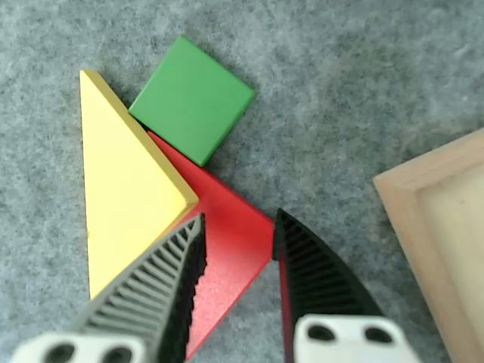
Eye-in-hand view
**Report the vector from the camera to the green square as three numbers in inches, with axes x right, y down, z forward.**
(-0.7, -1.2, 5.0)

